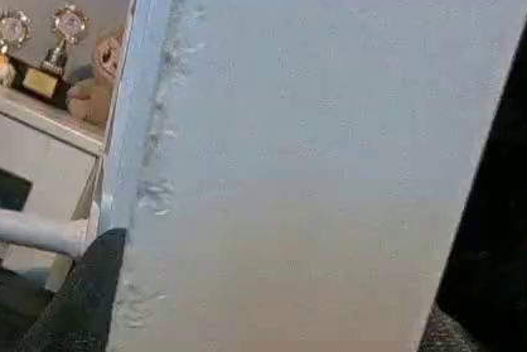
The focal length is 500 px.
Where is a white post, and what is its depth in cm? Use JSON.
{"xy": [335, 64], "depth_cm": 6.3}
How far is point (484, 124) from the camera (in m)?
0.065
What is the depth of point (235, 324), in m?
0.069
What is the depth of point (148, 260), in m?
0.066
